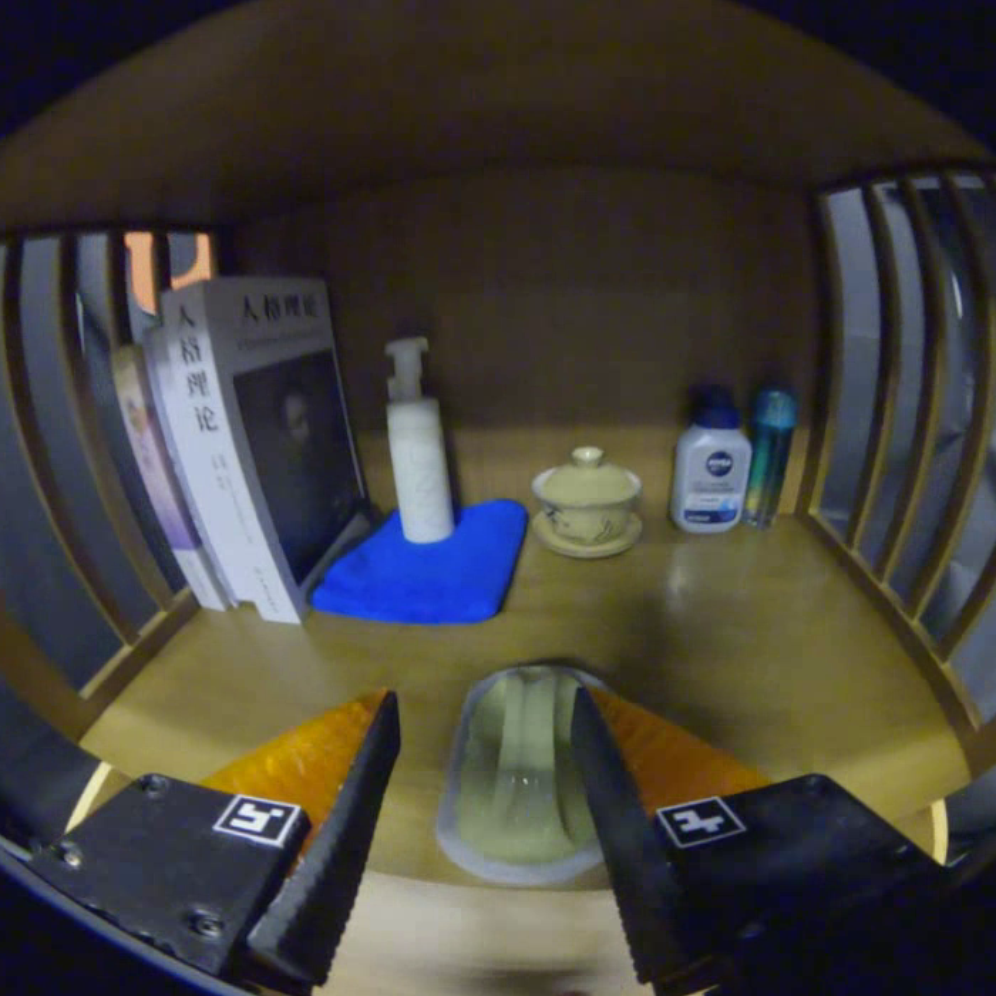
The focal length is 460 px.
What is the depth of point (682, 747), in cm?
9.8
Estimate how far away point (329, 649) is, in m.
0.264
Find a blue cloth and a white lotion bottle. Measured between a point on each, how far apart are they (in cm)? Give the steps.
Blue cloth: at (399, 582), depth ≈ 30.6 cm
White lotion bottle: at (417, 440), depth ≈ 34.7 cm
Offset across the image ≈ 11.9 cm
Depth offset = 34.7 − 30.6 = 4.1 cm
Distance = √(offset across the image² + depth offset²) = √(11.9² + 4.1²) = 12.6 cm
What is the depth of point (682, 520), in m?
0.353
